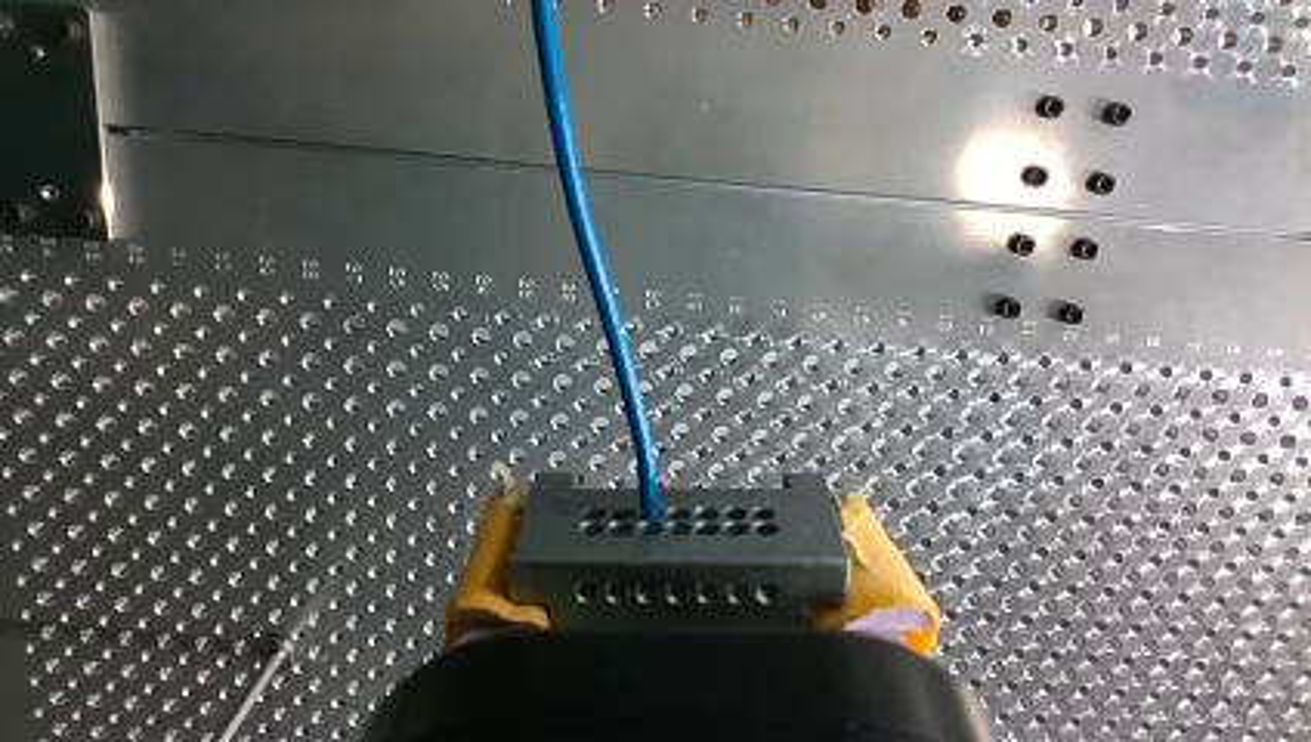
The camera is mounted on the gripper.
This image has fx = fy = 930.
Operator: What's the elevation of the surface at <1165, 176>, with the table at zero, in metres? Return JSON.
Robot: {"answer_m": 0.000}
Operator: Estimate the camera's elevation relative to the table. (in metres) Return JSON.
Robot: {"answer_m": 0.432}
